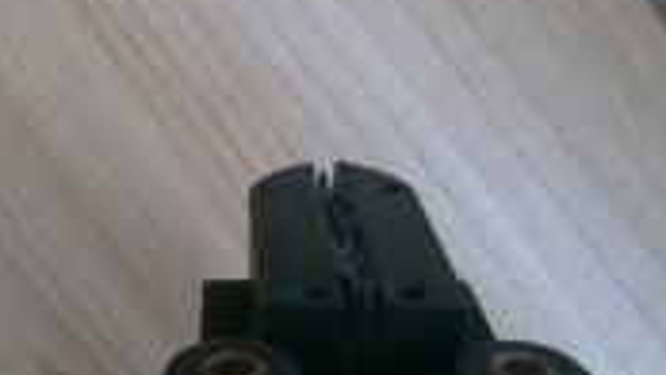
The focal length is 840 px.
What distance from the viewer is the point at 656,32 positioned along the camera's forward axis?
8.16 inches

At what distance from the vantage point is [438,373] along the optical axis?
0.270 feet

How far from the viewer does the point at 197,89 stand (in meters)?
0.202

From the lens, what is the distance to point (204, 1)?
205 millimetres

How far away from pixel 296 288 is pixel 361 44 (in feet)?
0.425

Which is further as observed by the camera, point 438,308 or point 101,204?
point 101,204

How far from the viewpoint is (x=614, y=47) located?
0.677 ft

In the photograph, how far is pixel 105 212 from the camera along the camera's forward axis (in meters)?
0.198

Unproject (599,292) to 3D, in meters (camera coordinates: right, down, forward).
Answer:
(0.061, 0.024, 0.199)

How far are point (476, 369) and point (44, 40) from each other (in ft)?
0.535

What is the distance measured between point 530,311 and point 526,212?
2.3 centimetres

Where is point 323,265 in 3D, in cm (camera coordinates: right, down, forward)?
(-0.1, 0.8, 8.9)

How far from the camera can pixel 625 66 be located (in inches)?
8.11

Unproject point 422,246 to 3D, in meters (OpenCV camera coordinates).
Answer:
(0.010, 0.007, 0.094)

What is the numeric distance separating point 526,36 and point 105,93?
104 millimetres

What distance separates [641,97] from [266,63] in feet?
0.295

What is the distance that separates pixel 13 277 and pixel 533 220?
125 mm

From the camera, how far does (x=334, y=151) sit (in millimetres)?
201

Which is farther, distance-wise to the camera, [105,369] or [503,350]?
[105,369]

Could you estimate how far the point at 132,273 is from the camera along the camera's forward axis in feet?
0.644

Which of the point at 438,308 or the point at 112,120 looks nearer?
the point at 438,308
